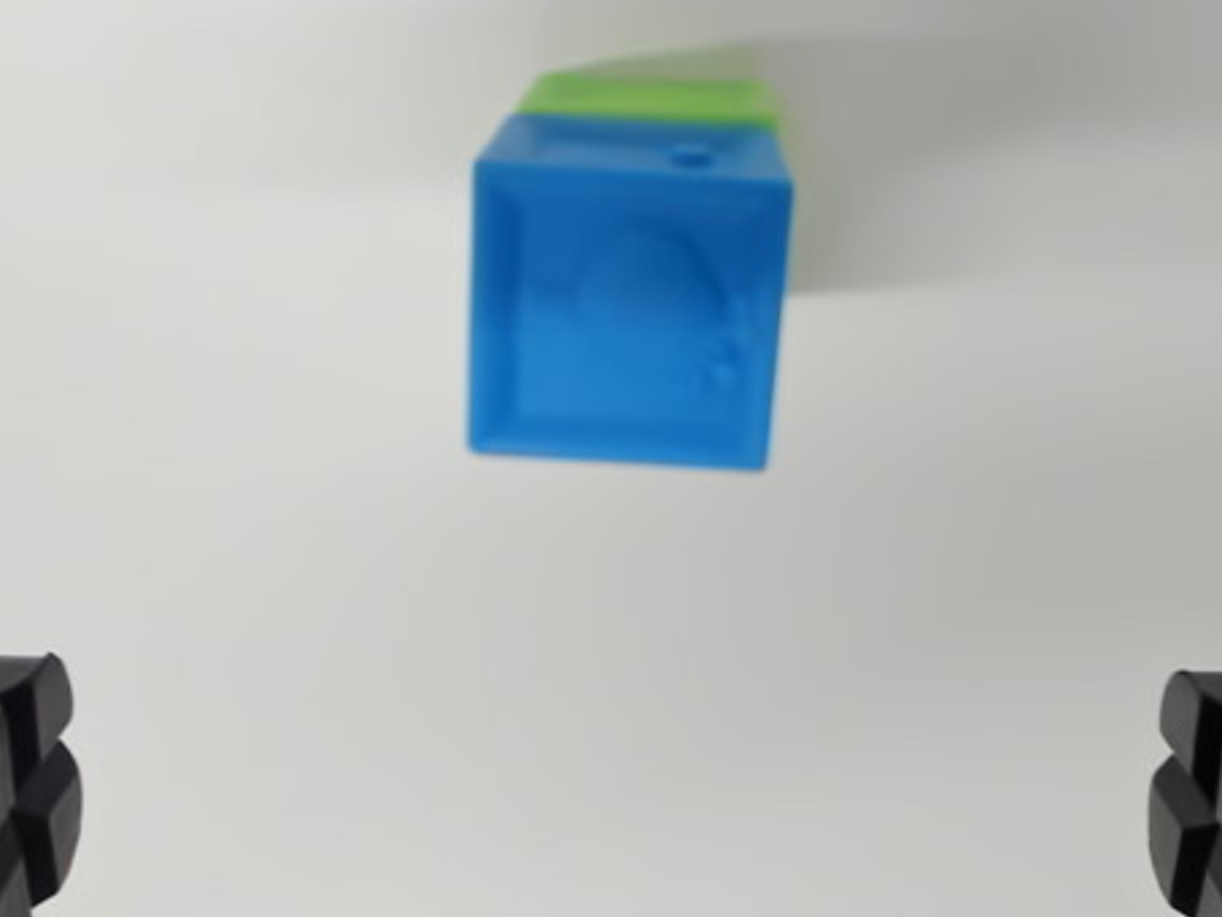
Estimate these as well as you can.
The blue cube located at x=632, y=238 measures fifty-three millimetres across.
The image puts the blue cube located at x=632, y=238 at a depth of two hundred thirty-two millimetres.
